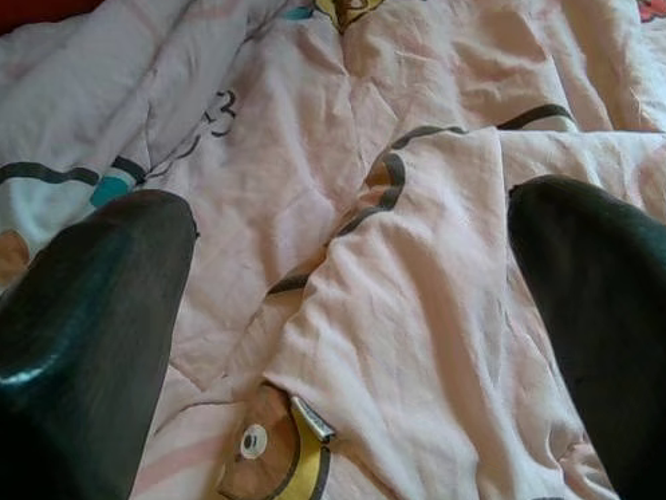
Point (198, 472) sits 0.234 m from the camera.
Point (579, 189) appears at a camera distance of 0.083 m.
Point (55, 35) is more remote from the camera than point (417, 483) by 0.189 m.
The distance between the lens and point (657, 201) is 0.287 m.
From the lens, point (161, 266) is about 0.083 m away.
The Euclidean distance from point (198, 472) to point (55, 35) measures 0.347 m.
